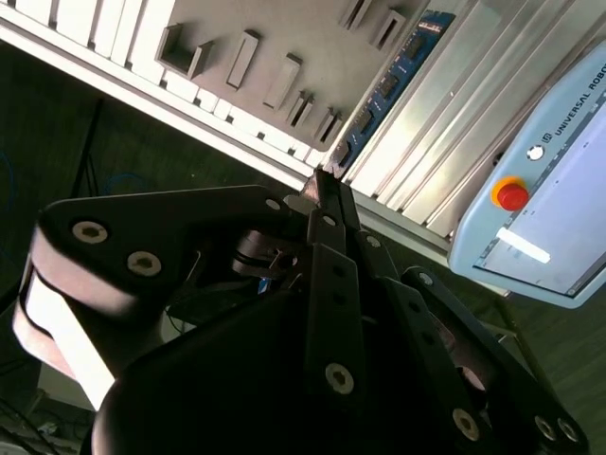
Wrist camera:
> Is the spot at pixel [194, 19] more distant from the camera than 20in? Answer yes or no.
No
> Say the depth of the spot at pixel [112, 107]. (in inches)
48in
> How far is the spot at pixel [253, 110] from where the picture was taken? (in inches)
16in
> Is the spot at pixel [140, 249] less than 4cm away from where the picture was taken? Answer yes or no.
No
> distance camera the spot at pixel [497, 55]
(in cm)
38cm
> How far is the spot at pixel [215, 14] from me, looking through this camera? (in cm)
36cm
